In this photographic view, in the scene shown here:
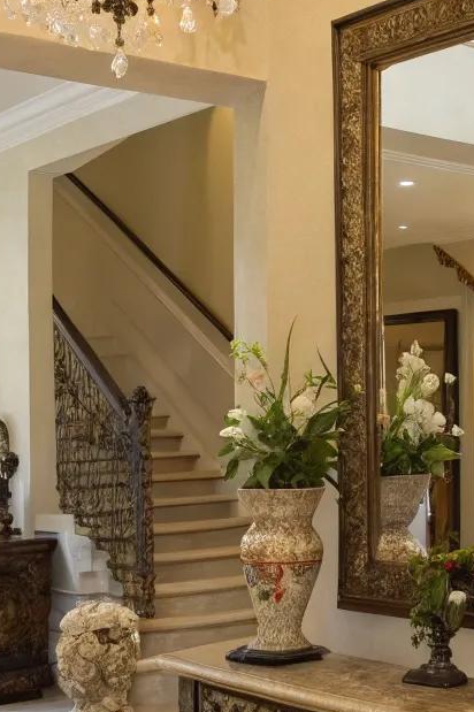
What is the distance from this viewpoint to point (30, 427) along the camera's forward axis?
7.56 m

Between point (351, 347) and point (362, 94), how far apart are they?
27.7 inches

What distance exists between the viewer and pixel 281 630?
11.1ft

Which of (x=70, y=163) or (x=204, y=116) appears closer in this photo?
(x=70, y=163)

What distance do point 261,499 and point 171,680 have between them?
154 inches

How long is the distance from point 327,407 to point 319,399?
0.06 meters

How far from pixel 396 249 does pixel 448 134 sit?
0.34 metres

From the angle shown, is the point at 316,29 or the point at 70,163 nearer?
the point at 316,29

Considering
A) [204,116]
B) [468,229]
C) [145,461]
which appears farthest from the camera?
[204,116]

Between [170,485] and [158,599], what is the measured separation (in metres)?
1.32

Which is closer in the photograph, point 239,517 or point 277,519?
point 277,519

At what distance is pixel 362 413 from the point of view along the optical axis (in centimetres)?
355

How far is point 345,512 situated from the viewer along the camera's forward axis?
11.8 ft

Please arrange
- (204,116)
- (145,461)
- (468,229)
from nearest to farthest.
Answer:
(468,229) → (145,461) → (204,116)

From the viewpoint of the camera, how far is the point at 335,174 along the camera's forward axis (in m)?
3.67

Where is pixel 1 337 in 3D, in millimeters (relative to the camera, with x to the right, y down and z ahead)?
(-1399, -101, 7858)

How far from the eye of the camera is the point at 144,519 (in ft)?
22.9

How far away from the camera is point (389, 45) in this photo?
3.49 metres

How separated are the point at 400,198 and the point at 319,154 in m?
0.42

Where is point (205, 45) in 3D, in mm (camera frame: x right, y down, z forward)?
(-88, -931, 3932)

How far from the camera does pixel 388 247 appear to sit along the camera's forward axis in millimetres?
3486

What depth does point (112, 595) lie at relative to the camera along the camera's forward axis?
7291mm

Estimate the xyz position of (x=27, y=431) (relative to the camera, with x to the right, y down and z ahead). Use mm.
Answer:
(-1215, 451, 7583)
